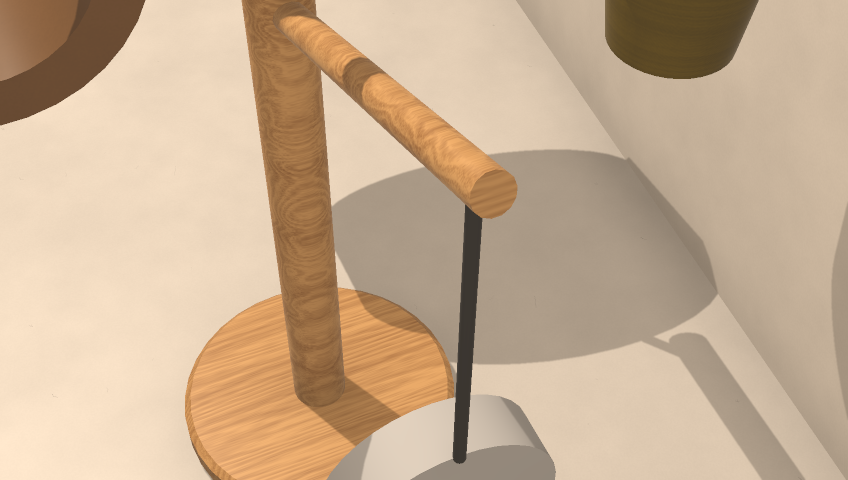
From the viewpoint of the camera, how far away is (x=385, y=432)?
1.040ft

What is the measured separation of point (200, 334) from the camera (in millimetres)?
536

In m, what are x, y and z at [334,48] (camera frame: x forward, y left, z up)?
(0.294, 0.024, 0.051)

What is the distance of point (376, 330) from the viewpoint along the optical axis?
0.521 m

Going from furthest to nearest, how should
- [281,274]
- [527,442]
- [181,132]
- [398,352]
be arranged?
[181,132], [398,352], [281,274], [527,442]

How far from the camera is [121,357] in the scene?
1.726 feet

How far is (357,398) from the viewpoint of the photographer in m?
0.495

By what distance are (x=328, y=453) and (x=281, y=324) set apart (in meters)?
0.075

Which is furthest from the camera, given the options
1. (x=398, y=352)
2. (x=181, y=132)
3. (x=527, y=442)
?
(x=181, y=132)

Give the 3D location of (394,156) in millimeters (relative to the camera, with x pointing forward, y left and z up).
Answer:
(622, 17, 47)

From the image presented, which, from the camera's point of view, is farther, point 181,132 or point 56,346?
point 181,132

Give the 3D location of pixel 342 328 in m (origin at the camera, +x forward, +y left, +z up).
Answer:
(0.521, 0.038, -0.042)

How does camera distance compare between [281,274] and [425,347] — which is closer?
[281,274]

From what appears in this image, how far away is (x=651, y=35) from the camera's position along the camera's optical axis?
0.365 metres

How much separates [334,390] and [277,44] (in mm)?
191

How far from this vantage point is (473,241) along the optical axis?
0.790 feet

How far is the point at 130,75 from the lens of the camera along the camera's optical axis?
26.30 inches

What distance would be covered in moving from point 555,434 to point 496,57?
27.2 centimetres

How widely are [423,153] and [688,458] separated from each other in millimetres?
300

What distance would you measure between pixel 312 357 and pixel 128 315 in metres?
0.127

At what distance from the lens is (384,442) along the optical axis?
31.5 centimetres

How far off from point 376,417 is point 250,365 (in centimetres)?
6.5
